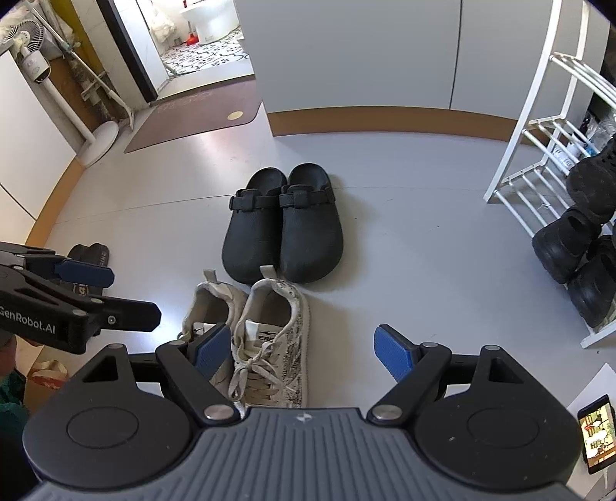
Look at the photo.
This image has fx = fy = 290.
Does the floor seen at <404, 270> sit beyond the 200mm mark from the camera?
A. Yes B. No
A.
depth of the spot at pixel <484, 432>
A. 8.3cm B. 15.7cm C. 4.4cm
C.
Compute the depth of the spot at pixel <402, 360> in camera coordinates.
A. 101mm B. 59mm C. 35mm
A.
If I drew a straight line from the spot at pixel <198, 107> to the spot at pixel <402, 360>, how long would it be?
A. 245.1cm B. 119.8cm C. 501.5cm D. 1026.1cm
B.
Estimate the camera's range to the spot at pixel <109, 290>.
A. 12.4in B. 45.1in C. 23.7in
C.
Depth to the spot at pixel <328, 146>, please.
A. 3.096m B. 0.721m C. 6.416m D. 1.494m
B.
